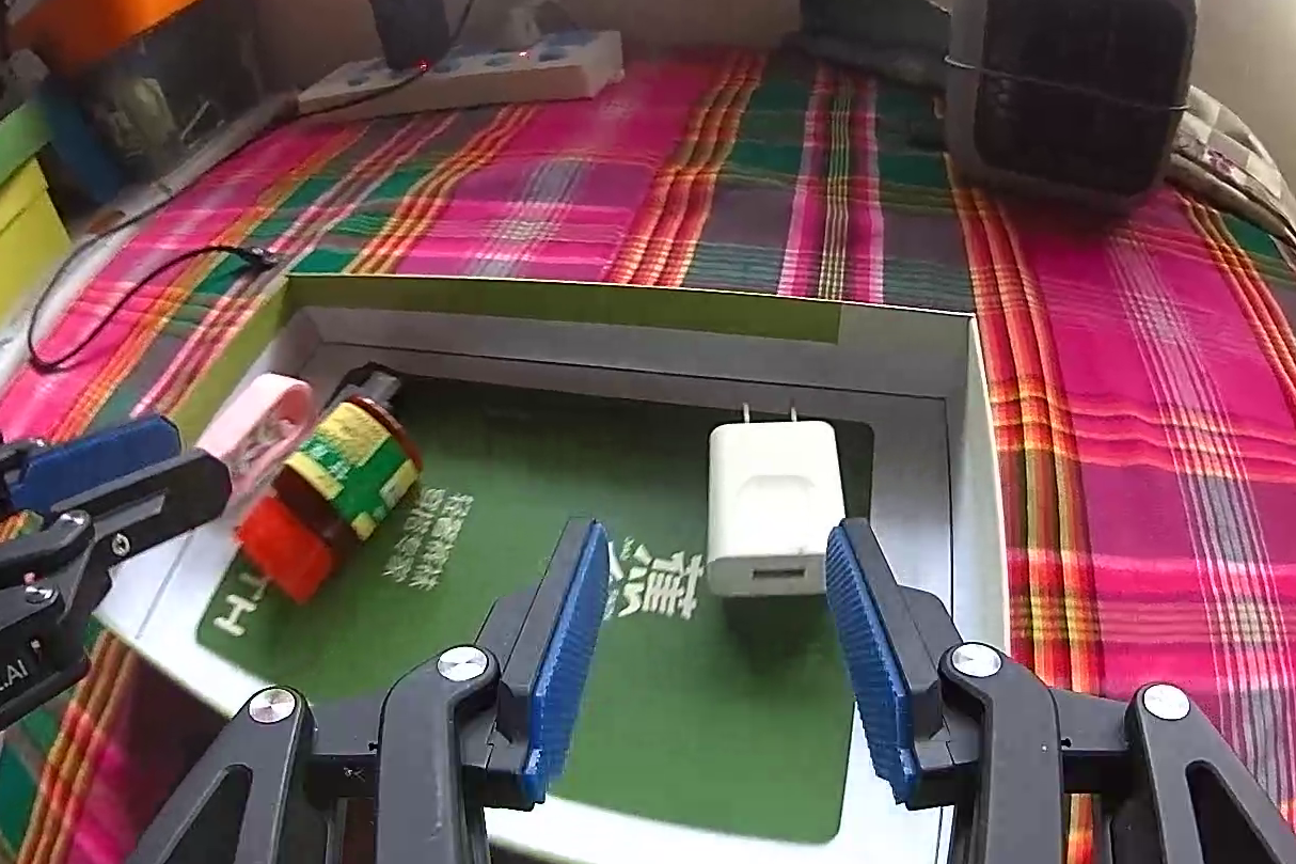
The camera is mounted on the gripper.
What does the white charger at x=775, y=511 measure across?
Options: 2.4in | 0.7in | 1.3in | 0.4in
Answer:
1.3in
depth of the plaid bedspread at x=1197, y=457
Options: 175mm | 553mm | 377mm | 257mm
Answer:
175mm
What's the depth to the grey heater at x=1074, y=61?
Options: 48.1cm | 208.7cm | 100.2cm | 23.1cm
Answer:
23.1cm
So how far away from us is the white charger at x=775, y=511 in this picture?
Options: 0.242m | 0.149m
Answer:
0.149m
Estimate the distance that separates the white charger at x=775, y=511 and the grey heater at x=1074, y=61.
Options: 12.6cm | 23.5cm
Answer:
23.5cm
